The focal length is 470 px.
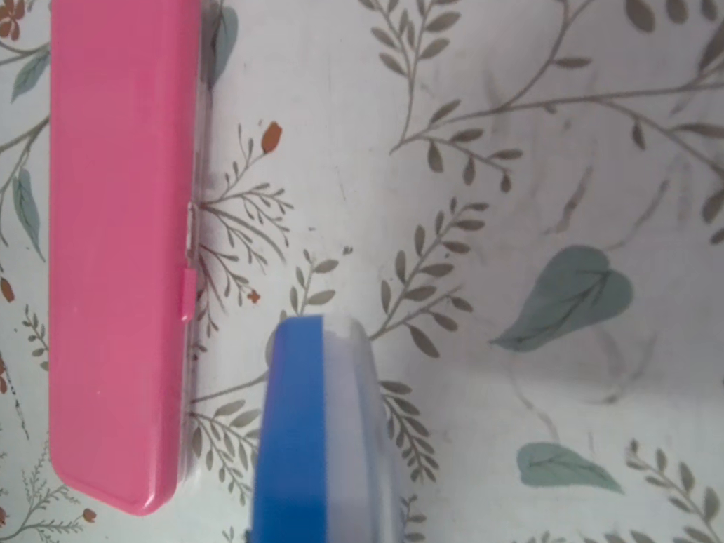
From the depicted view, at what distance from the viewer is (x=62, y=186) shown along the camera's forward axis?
0.469ft

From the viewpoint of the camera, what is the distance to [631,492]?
11.6 cm

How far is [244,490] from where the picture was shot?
0.499 ft

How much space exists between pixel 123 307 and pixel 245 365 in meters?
0.041

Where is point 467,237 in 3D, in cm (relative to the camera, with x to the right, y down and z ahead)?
(2.6, -0.8, 12.3)

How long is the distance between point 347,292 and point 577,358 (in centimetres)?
6.0

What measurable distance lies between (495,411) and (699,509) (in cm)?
4.7

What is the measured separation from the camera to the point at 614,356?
0.115 metres

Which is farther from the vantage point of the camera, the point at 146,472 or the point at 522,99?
the point at 146,472

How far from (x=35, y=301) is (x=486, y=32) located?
180 millimetres

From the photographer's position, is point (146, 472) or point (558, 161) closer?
point (558, 161)

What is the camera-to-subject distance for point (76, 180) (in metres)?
0.141

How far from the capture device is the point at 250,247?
143 mm

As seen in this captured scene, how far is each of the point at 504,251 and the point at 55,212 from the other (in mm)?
137

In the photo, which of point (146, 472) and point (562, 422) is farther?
point (146, 472)

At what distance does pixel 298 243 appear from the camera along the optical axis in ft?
0.452

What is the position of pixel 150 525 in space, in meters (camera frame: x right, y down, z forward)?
(-0.079, 0.088, 0.167)

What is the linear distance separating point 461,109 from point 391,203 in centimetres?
2.8

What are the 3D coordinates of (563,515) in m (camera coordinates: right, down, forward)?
(0.050, 0.057, 0.122)

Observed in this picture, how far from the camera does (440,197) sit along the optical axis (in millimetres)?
124

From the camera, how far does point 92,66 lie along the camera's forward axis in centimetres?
13.5
